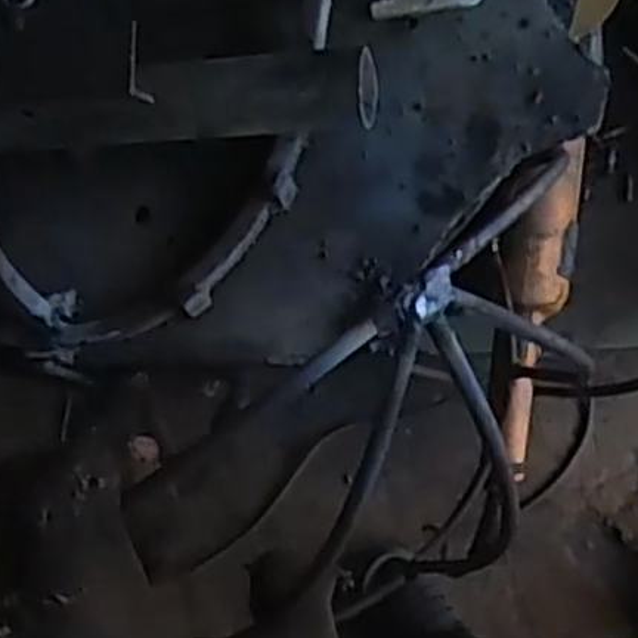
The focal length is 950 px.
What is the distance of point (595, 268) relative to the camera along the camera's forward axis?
2.478ft

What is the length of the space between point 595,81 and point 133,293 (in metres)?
0.215

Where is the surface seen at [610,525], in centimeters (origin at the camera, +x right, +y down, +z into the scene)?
(35.6, 25.3, 117.5)

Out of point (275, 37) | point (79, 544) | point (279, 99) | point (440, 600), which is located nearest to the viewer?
point (79, 544)

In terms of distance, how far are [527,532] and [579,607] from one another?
0.107 m

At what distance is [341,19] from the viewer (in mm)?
428

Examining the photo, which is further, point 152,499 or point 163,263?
point 152,499

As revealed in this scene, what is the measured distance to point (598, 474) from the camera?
3.889ft

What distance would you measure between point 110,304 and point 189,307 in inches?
1.69

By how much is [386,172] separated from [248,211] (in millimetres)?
61

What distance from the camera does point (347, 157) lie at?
41.6 centimetres

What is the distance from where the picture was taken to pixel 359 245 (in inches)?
16.15

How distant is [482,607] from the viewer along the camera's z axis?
1.183 meters

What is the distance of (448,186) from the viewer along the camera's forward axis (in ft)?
1.330

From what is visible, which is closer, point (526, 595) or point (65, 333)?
point (65, 333)

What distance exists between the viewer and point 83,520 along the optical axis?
23.5cm

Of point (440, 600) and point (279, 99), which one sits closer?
point (279, 99)

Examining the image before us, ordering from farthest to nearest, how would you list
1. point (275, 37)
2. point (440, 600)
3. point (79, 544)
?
1. point (440, 600)
2. point (275, 37)
3. point (79, 544)

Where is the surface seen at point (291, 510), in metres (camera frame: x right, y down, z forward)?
(-0.037, 0.258, 1.269)

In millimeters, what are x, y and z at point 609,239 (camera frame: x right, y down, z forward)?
(219, -59, 740)

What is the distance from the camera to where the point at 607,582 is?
1.149 meters

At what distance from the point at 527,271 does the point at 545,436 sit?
1.955ft

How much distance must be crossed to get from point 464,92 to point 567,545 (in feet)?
2.911
